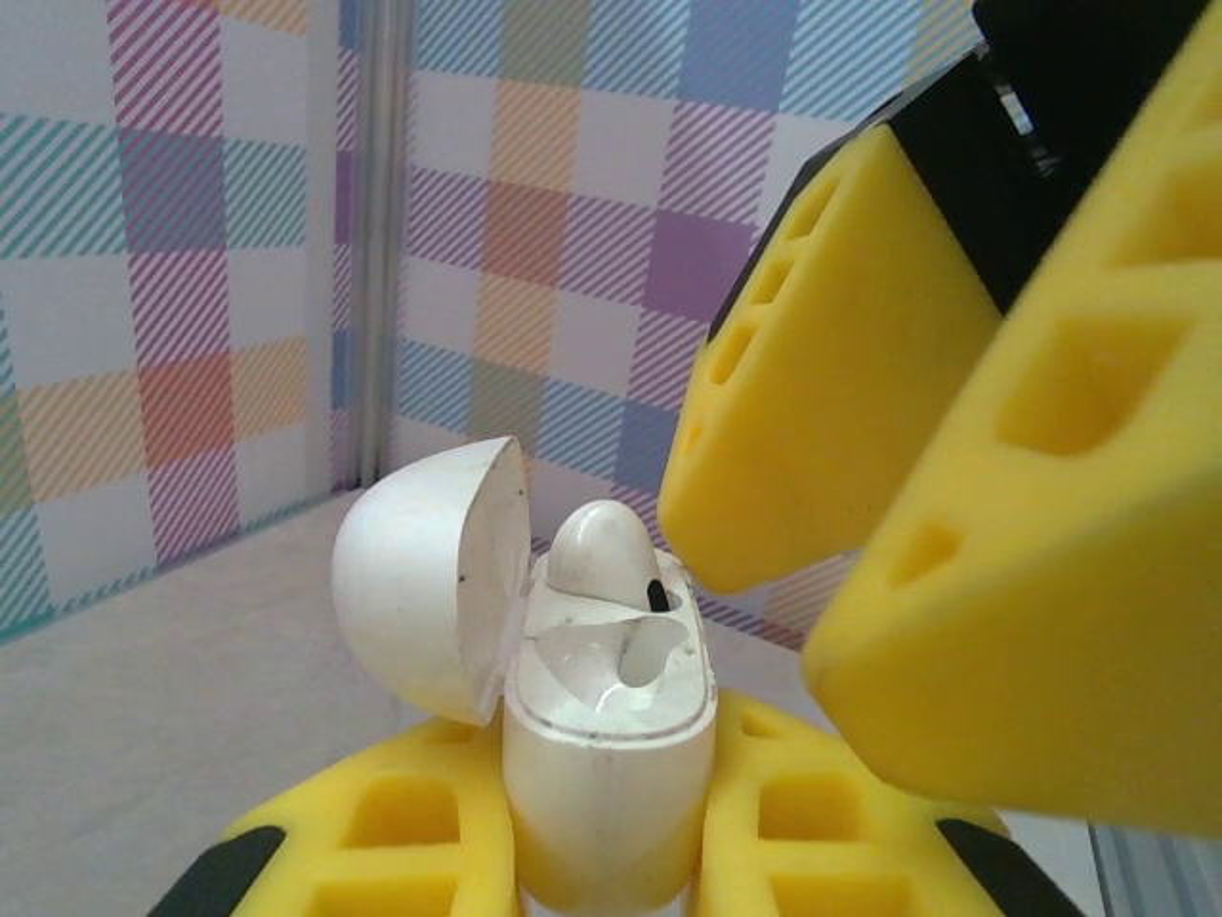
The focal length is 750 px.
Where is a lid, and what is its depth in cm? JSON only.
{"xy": [430, 562], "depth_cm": 6.5}
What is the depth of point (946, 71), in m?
0.097
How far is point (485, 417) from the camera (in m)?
0.797
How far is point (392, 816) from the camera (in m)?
0.068
